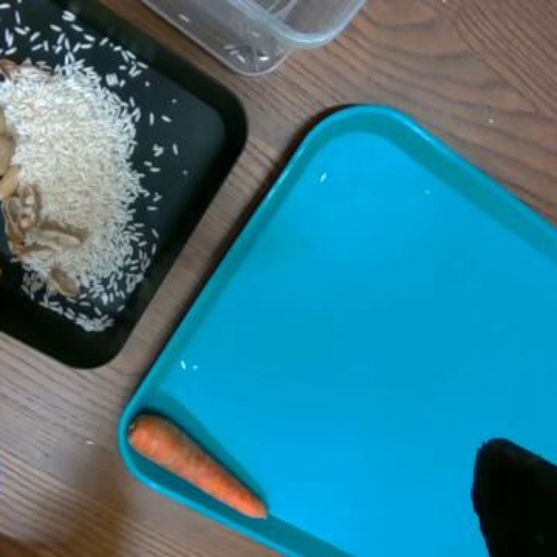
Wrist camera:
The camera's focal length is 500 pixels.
1. Which edge of the image, left or right, is the gripper closer to than the carrot is?
right
2. To centre the carrot by extending the frame, which side should I extend, right or left?
left
3. Suppose the teal tray at 409,327 gets flicked horizontally so it leaves the picture as soon as possible. Does it go right or left?
right
